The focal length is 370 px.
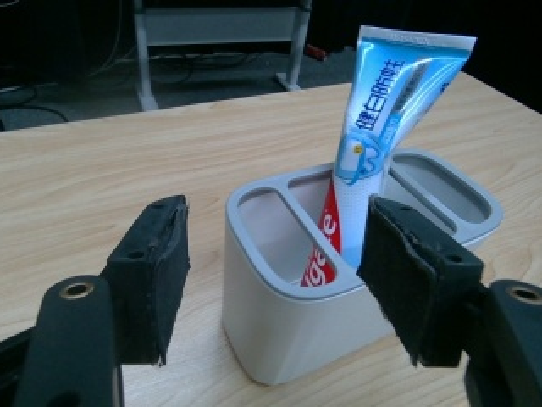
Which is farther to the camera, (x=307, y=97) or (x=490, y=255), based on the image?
(x=307, y=97)

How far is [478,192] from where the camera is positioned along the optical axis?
8.80 inches

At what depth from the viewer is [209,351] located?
0.808 feet

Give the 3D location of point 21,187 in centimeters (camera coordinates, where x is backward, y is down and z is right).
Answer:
(-32.3, -1.5, -23.3)

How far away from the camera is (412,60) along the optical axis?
198 mm

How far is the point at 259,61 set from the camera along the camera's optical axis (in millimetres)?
2122

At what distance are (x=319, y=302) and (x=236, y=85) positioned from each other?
1.843m

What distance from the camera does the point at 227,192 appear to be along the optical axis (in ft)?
1.180

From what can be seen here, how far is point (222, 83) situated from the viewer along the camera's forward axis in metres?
1.873

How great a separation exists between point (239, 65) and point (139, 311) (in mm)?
2141

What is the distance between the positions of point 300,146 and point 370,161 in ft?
0.795

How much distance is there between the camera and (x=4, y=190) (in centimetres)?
31.8

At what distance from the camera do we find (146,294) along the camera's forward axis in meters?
0.070

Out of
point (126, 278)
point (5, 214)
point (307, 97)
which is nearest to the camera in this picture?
point (126, 278)

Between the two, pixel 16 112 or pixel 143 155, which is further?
pixel 16 112

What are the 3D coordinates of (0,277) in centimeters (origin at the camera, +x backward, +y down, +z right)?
(-25.8, 5.5, -20.2)

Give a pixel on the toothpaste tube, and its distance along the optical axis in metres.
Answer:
(381,128), 0.196 metres

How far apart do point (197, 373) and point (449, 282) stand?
0.205 meters
